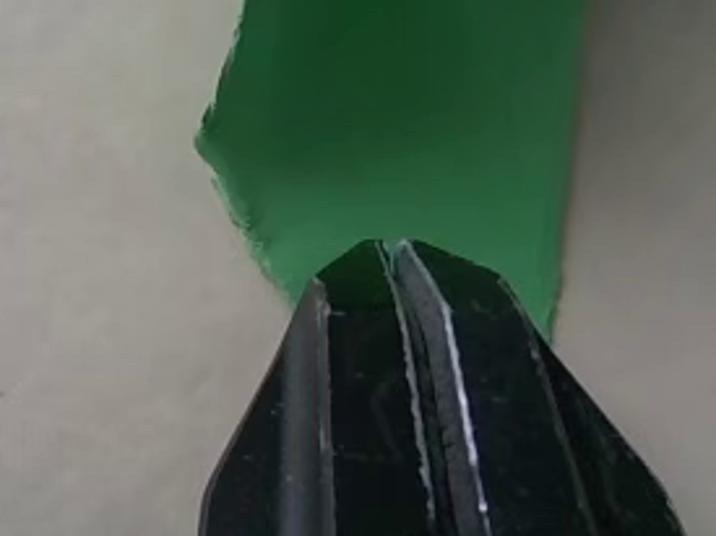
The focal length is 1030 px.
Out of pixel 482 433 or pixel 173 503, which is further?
pixel 173 503

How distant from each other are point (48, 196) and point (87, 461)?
2.9cm

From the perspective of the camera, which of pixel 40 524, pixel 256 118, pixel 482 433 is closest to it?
pixel 482 433

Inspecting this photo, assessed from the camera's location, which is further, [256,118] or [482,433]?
[256,118]

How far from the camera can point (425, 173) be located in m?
0.110

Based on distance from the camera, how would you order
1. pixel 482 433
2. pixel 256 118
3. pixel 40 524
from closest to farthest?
pixel 482 433, pixel 40 524, pixel 256 118

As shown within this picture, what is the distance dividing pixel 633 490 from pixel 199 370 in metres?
0.045

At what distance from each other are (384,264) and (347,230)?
0.011 metres

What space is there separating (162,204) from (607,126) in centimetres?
5.3

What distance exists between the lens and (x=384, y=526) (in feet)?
0.200

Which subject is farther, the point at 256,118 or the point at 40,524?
the point at 256,118

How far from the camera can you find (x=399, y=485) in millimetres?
64

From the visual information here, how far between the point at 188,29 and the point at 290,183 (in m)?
0.027

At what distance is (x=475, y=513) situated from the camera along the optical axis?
2.45 inches

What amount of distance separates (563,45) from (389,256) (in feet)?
0.143

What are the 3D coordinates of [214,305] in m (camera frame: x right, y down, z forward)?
(-0.014, 0.004, 0.101)

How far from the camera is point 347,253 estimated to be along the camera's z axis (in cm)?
9.9

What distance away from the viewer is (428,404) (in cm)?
7.1

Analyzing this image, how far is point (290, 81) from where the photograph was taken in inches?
4.31

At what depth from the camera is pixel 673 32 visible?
0.132m

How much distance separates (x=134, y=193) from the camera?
10.6cm

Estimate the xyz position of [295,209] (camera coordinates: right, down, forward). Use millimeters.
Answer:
(-7, -6, 105)

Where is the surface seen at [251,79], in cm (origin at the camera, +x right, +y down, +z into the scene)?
(-1.2, -2.0, 10.9)
